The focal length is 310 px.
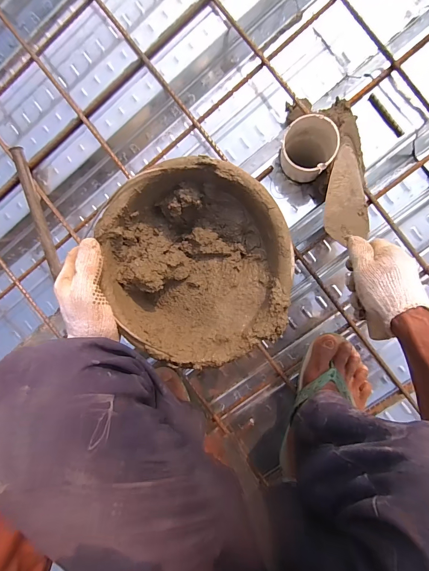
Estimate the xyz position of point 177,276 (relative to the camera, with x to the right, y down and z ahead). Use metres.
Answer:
(-0.054, -0.013, 0.448)

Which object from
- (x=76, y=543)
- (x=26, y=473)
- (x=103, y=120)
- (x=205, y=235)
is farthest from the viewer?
(x=103, y=120)

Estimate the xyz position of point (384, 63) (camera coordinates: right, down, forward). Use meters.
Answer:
(0.278, -0.363, 0.508)

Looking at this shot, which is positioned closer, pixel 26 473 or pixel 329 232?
pixel 26 473

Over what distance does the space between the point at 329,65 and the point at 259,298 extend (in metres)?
0.451

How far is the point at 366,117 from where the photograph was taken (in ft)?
1.683

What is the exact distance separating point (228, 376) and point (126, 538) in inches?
15.37

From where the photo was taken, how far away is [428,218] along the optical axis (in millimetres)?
552

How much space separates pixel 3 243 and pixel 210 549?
60.8 cm

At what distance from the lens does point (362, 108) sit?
0.515 m

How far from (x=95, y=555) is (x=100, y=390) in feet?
0.443

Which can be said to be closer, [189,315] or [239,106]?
[189,315]

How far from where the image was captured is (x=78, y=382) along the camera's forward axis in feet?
0.718

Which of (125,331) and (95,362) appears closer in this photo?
(95,362)

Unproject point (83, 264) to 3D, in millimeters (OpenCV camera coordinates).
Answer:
(-153, -25, 364)

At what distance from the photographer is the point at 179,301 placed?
0.460 meters

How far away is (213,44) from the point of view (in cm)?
53.1

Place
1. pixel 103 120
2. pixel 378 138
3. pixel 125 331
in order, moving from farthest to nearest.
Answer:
pixel 103 120, pixel 378 138, pixel 125 331

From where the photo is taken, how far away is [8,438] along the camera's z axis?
19.7cm

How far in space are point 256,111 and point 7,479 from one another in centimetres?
61.6

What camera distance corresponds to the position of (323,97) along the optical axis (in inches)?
22.08

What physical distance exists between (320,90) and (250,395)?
1.868ft

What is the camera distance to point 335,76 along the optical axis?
1.818 feet
